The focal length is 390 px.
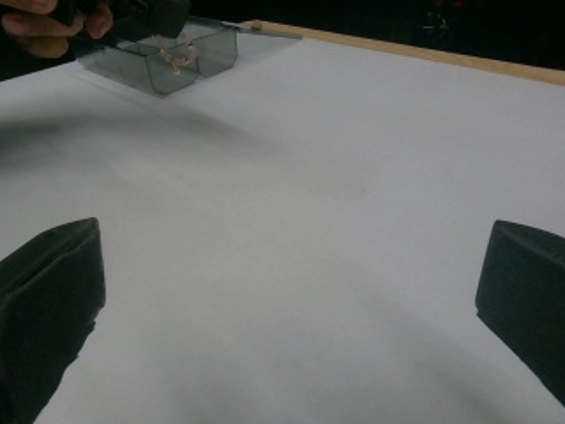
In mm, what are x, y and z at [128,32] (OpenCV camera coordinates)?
(-191, -222, 458)

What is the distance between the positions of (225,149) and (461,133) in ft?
0.603

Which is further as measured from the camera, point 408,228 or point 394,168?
point 394,168

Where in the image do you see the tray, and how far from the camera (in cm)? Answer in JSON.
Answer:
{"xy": [168, 57], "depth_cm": 37.7}

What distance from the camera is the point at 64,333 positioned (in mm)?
69

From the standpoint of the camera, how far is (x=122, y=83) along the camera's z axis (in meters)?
0.422

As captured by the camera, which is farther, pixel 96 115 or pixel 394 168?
pixel 96 115

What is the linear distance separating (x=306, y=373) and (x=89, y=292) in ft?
0.356

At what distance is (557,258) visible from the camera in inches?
2.93

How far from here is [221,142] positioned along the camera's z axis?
312 mm

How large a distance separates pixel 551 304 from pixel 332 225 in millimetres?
156

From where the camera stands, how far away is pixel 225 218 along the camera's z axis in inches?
9.34

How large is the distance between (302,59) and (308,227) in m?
0.299

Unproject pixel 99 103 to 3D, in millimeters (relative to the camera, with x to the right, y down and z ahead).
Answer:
(-191, -114, 385)

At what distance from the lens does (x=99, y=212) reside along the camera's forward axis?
0.805 ft

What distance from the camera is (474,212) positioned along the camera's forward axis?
0.235 m

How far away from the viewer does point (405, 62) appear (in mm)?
433

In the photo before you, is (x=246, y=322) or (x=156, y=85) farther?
(x=156, y=85)
